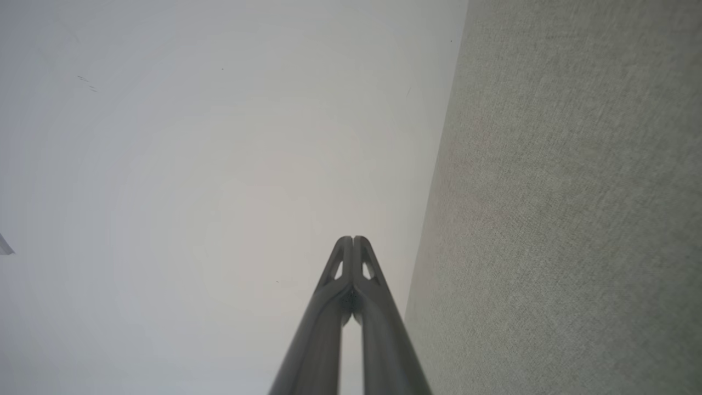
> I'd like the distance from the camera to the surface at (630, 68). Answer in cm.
11.4
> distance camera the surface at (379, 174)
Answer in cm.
57.2
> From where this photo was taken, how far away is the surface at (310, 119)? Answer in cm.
52.9
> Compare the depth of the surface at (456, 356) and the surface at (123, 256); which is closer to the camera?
surface at (456, 356)
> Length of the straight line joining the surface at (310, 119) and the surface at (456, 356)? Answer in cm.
44.6
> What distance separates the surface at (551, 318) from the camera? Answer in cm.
16.1
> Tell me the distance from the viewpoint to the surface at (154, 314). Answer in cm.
70.4
